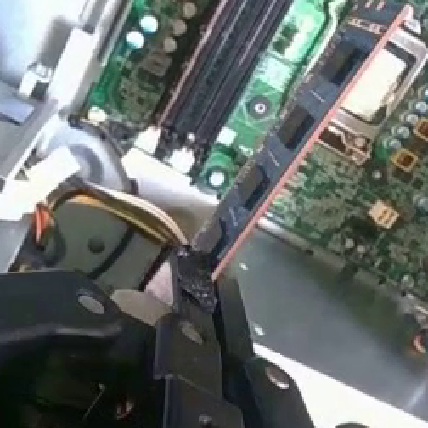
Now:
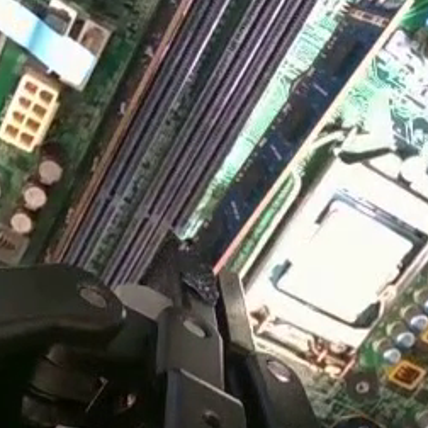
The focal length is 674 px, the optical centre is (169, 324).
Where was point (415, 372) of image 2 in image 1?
[410, 158]
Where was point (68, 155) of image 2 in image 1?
[199, 2]
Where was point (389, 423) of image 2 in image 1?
[395, 204]
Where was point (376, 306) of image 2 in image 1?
[383, 109]
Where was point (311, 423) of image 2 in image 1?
on the gripper
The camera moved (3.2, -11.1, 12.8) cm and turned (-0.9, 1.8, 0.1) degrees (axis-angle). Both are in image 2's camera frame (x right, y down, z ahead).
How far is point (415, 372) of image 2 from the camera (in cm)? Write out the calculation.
Match in image 1: (410, 158)
Lens distortion: small
Without the rotation = (410, 158) rotated by (0.9, -1.8, -0.1) degrees = (387, 148)
Shift in y = 148 - 372 = -224 px
Pixels from centre = 148 - 324 = -176 px
Depth = (focal length × move down - pixels from centre × move ahead) / shift = (674 × (-11.1) - (-176) × 12.8) / (-224) = (-7481.4 - (-2252.8)) / (-224) = -5228.6 / (-224) = 23.3 cm
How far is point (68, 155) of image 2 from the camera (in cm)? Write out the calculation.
Match in image 1: (199, 2)
Lens distortion: small
Without the rotation = (199, 2) rotated by (0.9, -1.8, -0.1) degrees = (177, -11)
Shift in y = -11 - 155 = -166 px
Pixels from centre = -11 - 324 = -335 px
Depth = (focal length × move down - pixels from centre × move ahead) / shift = (674 × (-11.1) - (-335) × 12.8) / (-166) = (-7481.4 - (-4288)) / (-166) = -3193.4 / (-166) = 19.2 cm
